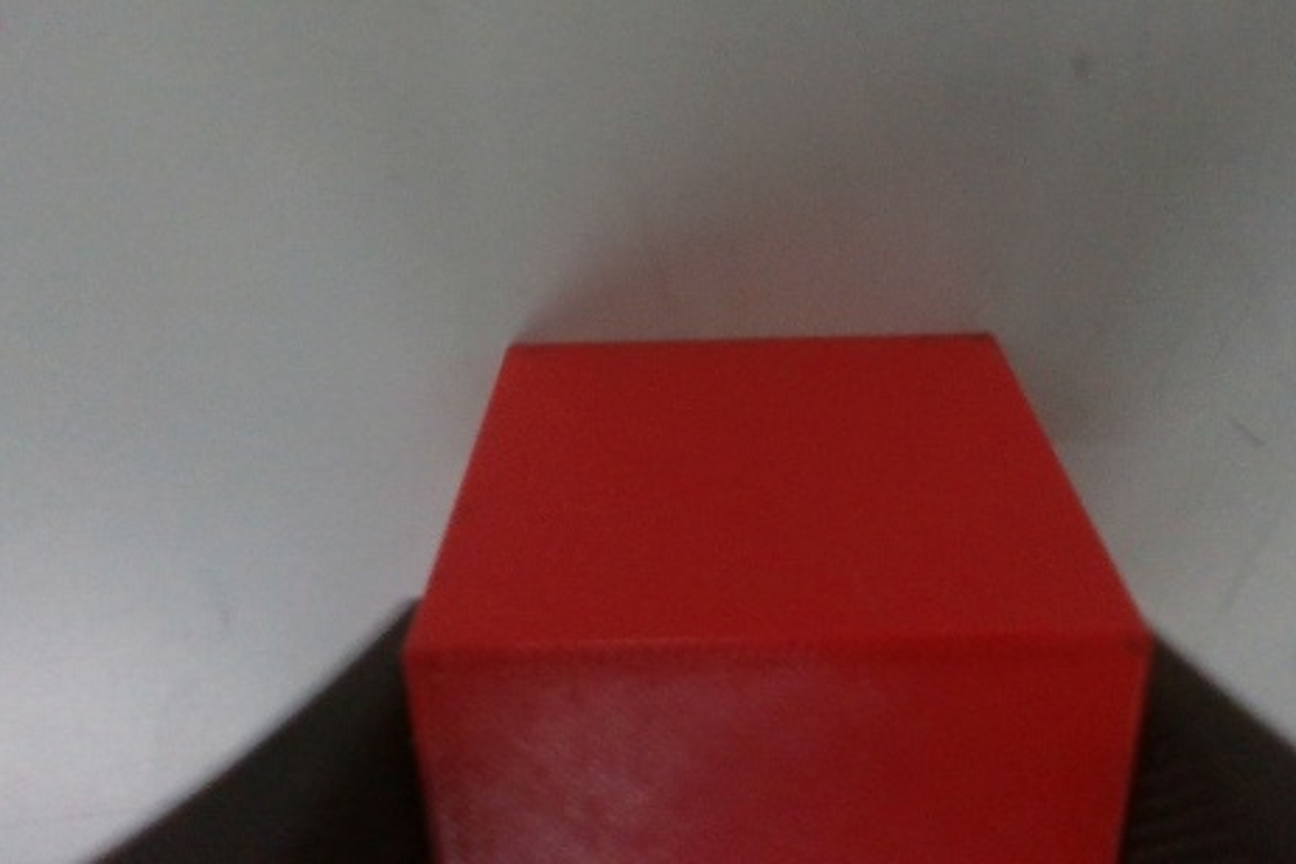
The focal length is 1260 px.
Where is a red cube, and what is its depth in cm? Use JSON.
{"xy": [778, 649], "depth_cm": 8.7}
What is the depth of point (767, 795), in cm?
9.2
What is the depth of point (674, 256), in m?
0.122
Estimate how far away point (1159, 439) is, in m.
0.133
